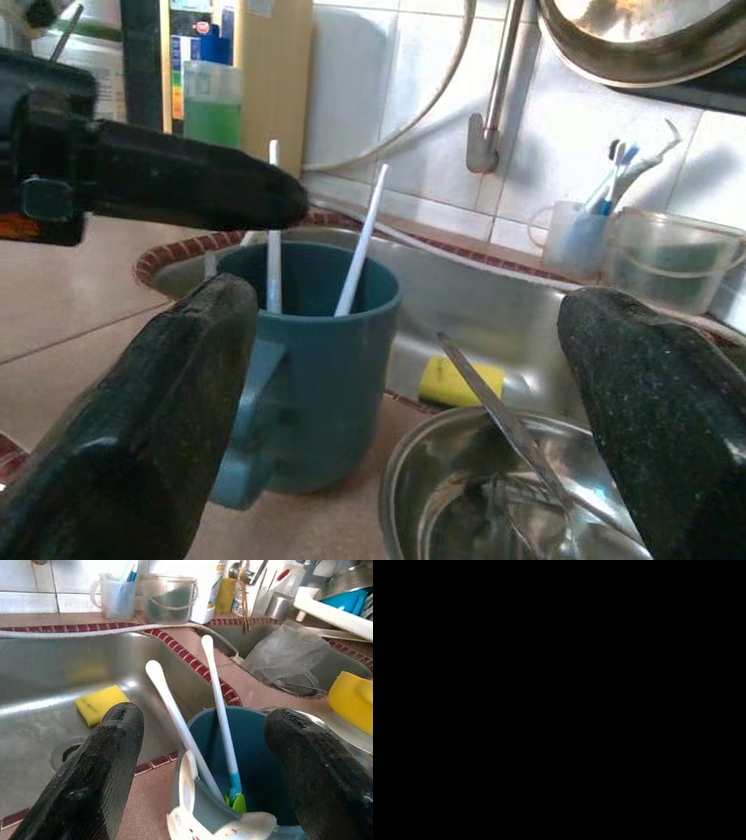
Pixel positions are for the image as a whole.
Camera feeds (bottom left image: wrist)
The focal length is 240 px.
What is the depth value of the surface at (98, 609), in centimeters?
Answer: 50.2
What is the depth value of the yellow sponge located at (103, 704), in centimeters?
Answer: 47.4
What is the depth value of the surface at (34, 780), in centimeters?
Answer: 36.1
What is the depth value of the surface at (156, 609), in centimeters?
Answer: 47.2
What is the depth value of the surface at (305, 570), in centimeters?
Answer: 72.5
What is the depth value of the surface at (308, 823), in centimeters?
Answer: 7.1
